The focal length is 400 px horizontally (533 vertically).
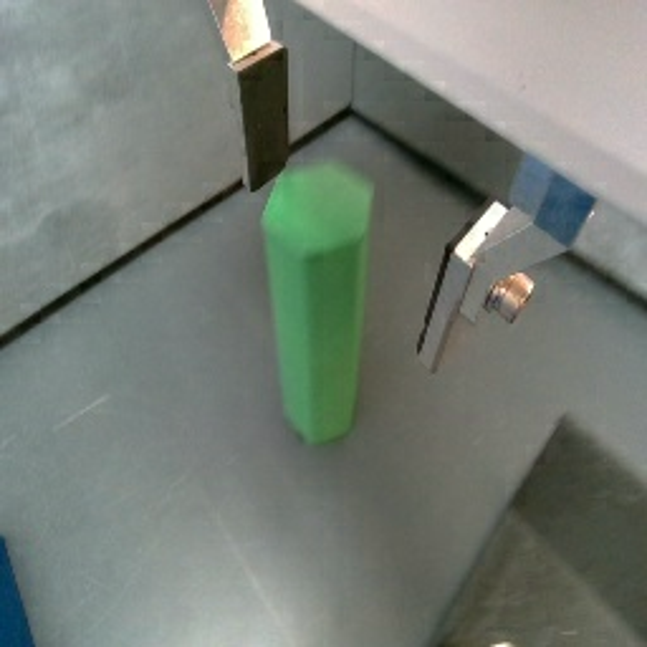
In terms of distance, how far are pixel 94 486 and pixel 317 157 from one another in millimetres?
247

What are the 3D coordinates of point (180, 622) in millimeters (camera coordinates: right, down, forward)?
(-58, 95, 167)

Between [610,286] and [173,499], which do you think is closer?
[173,499]

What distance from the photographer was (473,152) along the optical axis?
298 millimetres

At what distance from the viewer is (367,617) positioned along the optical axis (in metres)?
0.167

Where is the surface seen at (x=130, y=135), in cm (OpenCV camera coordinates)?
(-12.9, -9.9, 27.2)

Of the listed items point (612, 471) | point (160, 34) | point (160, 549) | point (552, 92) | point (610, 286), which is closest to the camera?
point (552, 92)

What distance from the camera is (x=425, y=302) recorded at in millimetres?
255

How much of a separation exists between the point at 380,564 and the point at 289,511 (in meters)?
0.046

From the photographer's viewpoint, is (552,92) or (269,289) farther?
(269,289)

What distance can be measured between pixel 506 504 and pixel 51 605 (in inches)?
8.26

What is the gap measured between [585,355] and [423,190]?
5.69 inches

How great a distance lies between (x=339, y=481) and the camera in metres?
0.197

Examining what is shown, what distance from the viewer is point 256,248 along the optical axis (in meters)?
0.283

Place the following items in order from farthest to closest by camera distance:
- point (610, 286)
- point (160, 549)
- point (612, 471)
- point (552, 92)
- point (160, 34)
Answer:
point (160, 34) → point (610, 286) → point (160, 549) → point (612, 471) → point (552, 92)

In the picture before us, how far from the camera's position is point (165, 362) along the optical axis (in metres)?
0.235

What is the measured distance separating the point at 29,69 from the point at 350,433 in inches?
10.09

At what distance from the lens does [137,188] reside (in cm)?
27.5

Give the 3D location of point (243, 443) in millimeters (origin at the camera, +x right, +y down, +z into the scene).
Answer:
(-38, 46, 208)

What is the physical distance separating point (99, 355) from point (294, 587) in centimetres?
15.6

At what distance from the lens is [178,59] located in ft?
0.943

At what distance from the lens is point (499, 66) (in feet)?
0.211

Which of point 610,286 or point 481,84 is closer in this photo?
point 481,84
